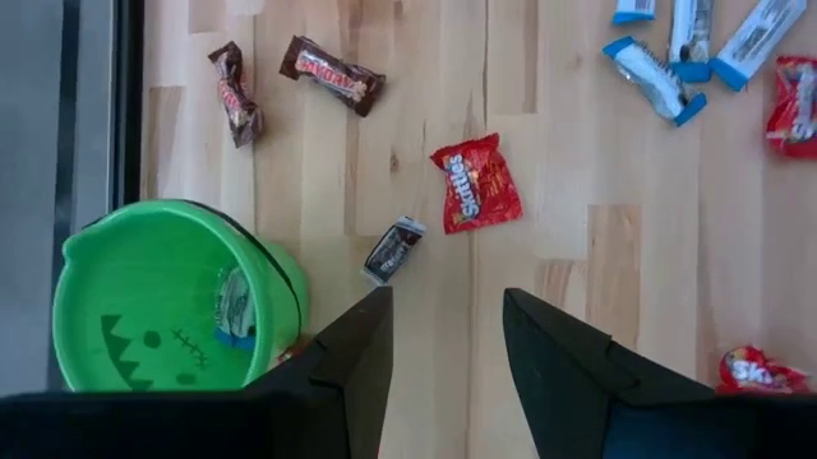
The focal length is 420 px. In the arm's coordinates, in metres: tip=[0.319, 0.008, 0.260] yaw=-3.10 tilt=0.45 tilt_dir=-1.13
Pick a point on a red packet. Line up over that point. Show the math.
Red packet: pixel (483, 203)
Where the gripper would land: (479, 273)
Offset right in the image ≈ 0.005 m
Offset up in the image ≈ 0.061 m
Image right, in the arm's axes = (cos(yaw), sin(yaw)) = (cos(-3.10), sin(-3.10)) = (-0.999, -0.042)
Image up, in the arm's axes = (-sin(yaw), cos(yaw)) = (0.042, -0.999)
Move = offset right × image right + offset up × image up = 0.005 × (-0.999, -0.042) + 0.061 × (0.042, -0.999) = (-0.002, -0.061) m
New position = tip + move = (0.319, 0.008) + (-0.002, -0.061) = (0.317, -0.053) m
Length of the move = √((-0.002)² + (-0.061)²) = 0.061 m
Lined up before moving (within 0.02 m)? 0.061 ≥ 0.02, so no
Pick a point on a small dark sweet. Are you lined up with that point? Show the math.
Small dark sweet: pixel (350, 80)
Where the gripper would land: (479, 273)
Offset right in the image ≈ -0.112 m
Offset up in the image ≈ 0.173 m
Image right, in the arm's axes = (cos(yaw), sin(yaw)) = (cos(-3.10), sin(-3.10)) = (-0.999, -0.042)
Image up, in the arm's axes = (-sin(yaw), cos(yaw)) = (0.042, -0.999)
Move = offset right × image right + offset up × image up = -0.112 × (-0.999, -0.042) + 0.173 × (0.042, -0.999) = (0.119, -0.168) m
New position = tip + move = (0.319, 0.008) + (0.119, -0.168) = (0.438, -0.160) m
Length of the move = √(0.119² + (-0.168)²) = 0.206 m
Lined up (within 0.02 m)? 0.206 ≥ 0.02, so no
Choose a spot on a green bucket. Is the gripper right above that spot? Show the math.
Green bucket: pixel (151, 259)
Where the gripper would land: (479, 273)
Offset right in the image ≈ -0.264 m
Offset up in the image ≈ 0.011 m
Image right, in the arm's axes = (cos(yaw), sin(yaw)) = (cos(-3.10), sin(-3.10)) = (-0.999, -0.042)
Image up, in the arm's axes = (-sin(yaw), cos(yaw)) = (0.042, -0.999)
Move = offset right × image right + offset up × image up = -0.264 × (-0.999, -0.042) + 0.011 × (0.042, -0.999) = (0.264, 0.000) m
New position = tip + move = (0.319, 0.008) + (0.264, 0.000) = (0.583, 0.008) m
Length of the move = √(0.264² + 0.000²) = 0.264 m
Lined up (within 0.02 m)? 0.264 ≥ 0.02, so no
